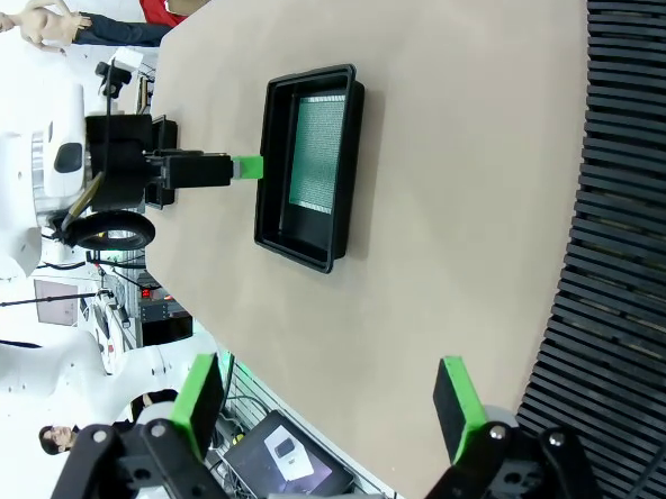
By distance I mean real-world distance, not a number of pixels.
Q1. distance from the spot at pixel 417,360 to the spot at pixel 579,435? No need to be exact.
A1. approx. 16 cm

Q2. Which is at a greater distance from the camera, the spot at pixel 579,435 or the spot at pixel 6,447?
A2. the spot at pixel 6,447

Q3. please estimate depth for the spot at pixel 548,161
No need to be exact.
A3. approx. 24 cm

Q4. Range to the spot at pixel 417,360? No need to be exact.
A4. approx. 33 cm

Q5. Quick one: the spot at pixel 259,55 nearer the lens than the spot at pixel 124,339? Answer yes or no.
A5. yes

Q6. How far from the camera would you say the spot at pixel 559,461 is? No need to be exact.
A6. approx. 8 cm

